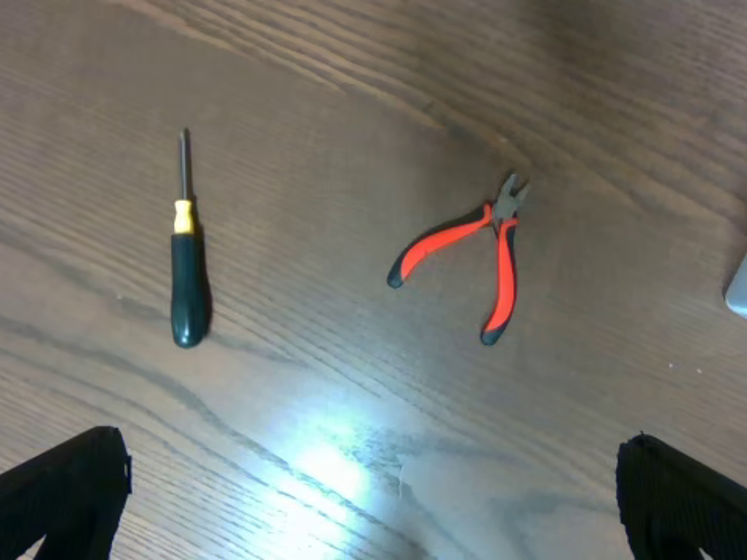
Question: Which side should the gripper move toward to decrease its distance from the pliers at (497, 212)?
Answer: Right

Question: To open up space between the gripper and the screwdriver at (189, 302), which way should the gripper move sideways?
Answer: Right

Question: To get to the pliers at (497, 212), does the screwdriver at (189, 302) need to travel up or down in the frame?
Answer: Up

